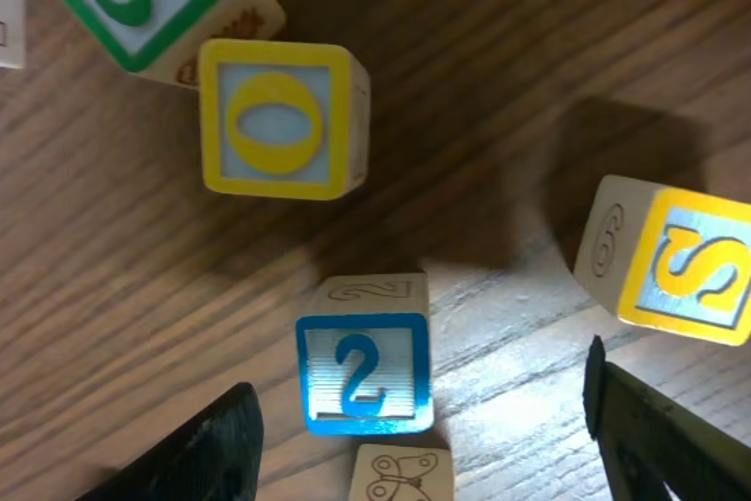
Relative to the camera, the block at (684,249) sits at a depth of 9.3 centimetres.
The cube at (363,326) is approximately 2.9 centimetres in width.
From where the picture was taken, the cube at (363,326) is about 9.9 centimetres away.
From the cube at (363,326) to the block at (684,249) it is 7.0 centimetres.
